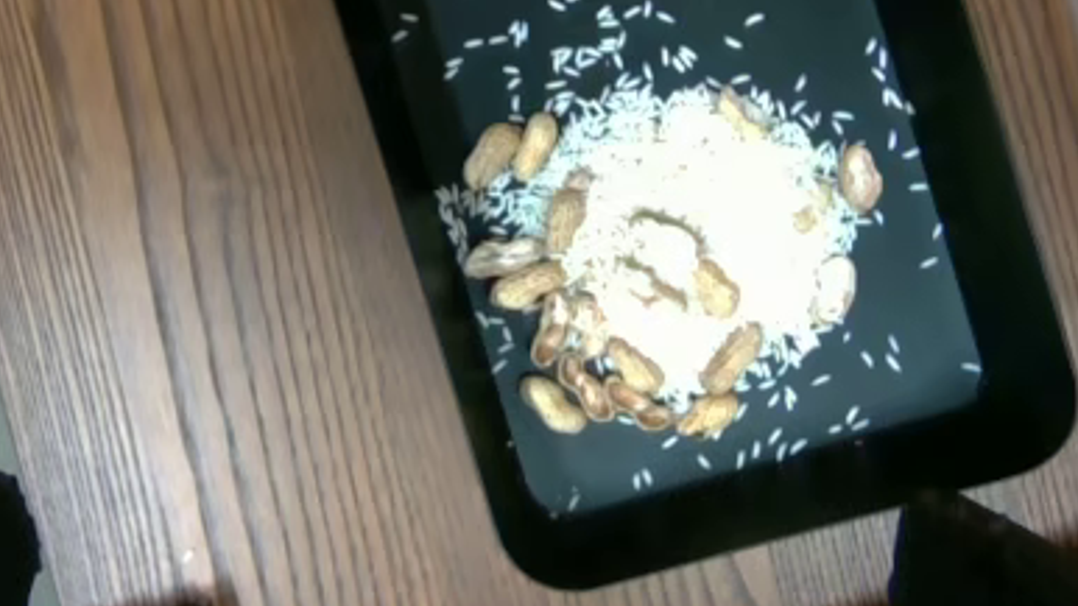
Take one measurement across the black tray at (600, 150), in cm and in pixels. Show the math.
Actual size ~ 19.2 cm
Opposite edges: (400, 210), (970, 40)
Size in pixels = sqrt((970 - 400)**2 + (210 - 40)**2) = 595 px
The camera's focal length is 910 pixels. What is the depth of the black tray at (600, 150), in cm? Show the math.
Depth = focal length * actual size / size in pixels = 910 * 19.2 / 595 = 29.4 cm
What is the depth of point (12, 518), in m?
0.092
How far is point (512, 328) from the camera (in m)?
0.326
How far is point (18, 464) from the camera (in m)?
0.345
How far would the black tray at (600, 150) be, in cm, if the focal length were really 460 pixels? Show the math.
Depth = focal length * actual size / size in pixels = 460 * 19.2 / 595 = 14.8 cm
